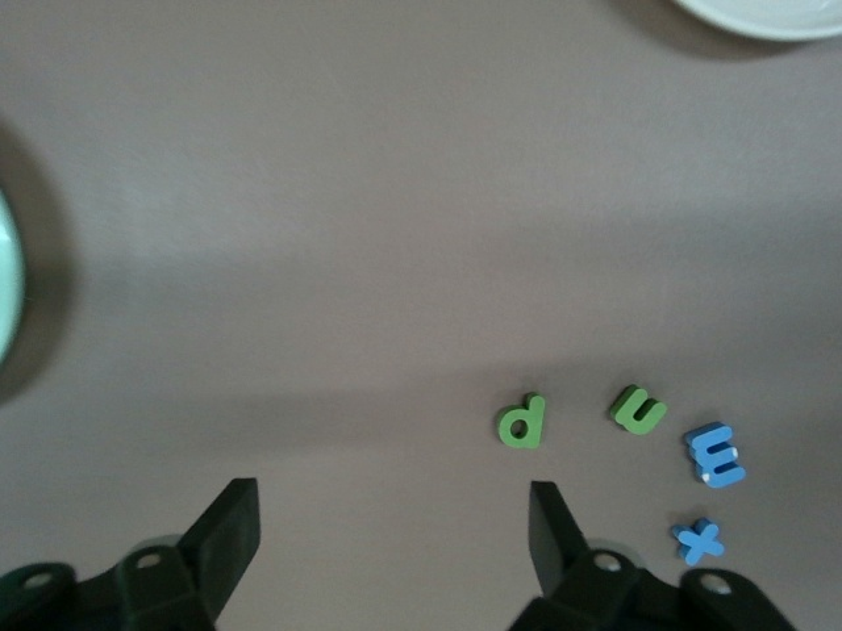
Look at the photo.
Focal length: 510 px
> how far is the green plate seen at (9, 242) in front of gripper along the direction its pointing
10.0 centimeters
> What lateral offset separates the green plate from the gripper's fingertips?
20.1 centimeters left
> I'm the arm. In my wrist camera, how far is the green plate above or below where I'm pointing?
9.4 centimeters up
